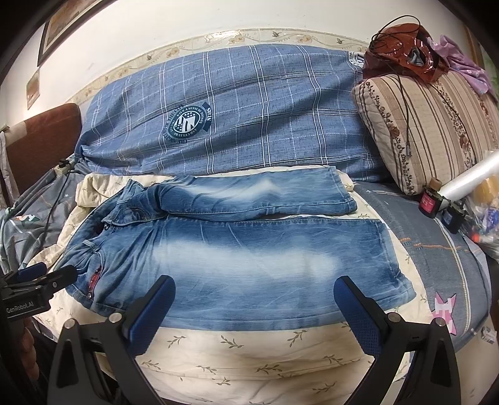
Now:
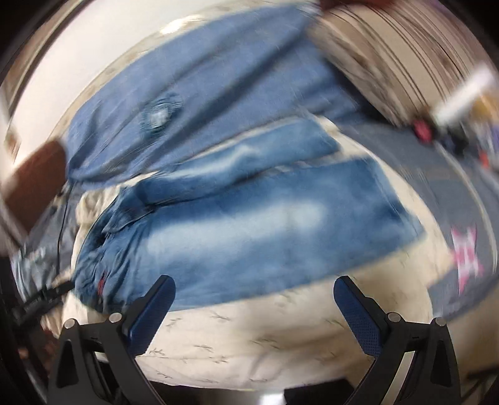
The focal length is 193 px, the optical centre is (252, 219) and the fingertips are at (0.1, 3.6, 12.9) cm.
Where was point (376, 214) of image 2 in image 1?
[379, 275]
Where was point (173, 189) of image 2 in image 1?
[191, 204]
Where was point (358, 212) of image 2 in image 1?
[364, 270]
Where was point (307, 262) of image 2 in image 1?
[319, 308]
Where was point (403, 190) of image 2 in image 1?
[402, 256]
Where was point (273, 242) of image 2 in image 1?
[289, 284]
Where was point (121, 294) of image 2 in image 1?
[116, 295]
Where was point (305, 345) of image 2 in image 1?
[306, 375]
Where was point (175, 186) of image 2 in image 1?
[194, 201]
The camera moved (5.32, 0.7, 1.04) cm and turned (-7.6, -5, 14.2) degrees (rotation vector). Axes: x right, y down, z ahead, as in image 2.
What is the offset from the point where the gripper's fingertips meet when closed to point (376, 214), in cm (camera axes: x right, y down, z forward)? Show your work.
Same point in image 1: (379, 275)
Lens distortion: too large to triangulate
Estimated depth ~ 18.6 cm
Right of the camera ~ 14.1 cm
Down from the camera ~ -0.5 cm
Offset = (right, down, depth) - fingertips = (14.1, -0.5, 18.6) - (0.1, 3.6, 12.9) = (14.0, -4.1, 5.7) cm
If I closed now, would that point be between the fingertips? no
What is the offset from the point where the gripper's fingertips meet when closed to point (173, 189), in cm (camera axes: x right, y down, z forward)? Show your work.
Same point in image 1: (191, 204)
Lens distortion: too large to triangulate
Estimated depth ~ 32.9 cm
Right of the camera ~ -14.4 cm
Down from the camera ~ -5.4 cm
Offset = (right, down, depth) - fingertips = (-14.4, -5.4, 32.9) - (0.1, 3.6, 12.9) = (-14.5, -9.0, 20.0) cm
If I closed now, would that point be between the fingertips? no
